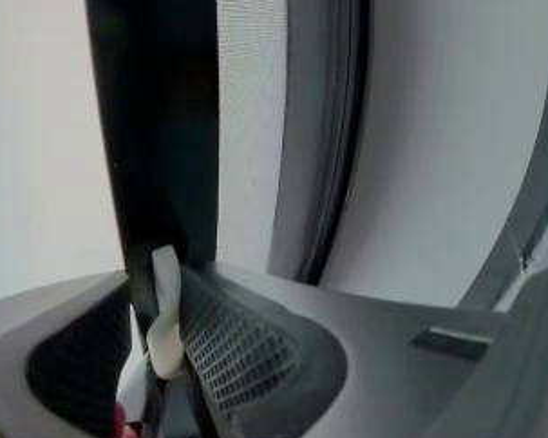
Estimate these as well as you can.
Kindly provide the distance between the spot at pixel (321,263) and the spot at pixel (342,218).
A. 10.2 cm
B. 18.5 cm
A
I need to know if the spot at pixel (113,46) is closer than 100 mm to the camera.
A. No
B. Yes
B
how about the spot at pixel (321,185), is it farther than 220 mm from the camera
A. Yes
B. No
A
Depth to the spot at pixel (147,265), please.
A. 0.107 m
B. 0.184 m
A
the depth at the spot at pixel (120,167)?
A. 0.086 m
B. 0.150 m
A
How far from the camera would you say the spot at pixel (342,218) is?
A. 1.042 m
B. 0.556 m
B
